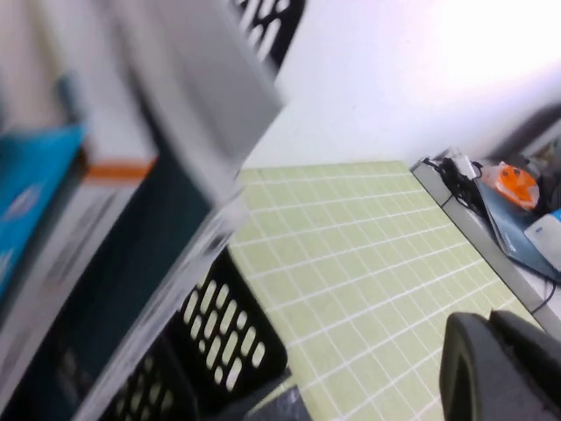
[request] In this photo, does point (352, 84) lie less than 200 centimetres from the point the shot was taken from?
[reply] yes
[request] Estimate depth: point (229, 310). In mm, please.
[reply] 406 millimetres
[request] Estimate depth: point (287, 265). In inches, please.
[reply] 24.6 inches
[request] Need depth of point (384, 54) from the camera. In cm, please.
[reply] 69.0 centimetres
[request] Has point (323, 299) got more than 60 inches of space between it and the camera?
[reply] no
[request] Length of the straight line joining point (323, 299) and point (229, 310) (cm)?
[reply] 23.4 centimetres
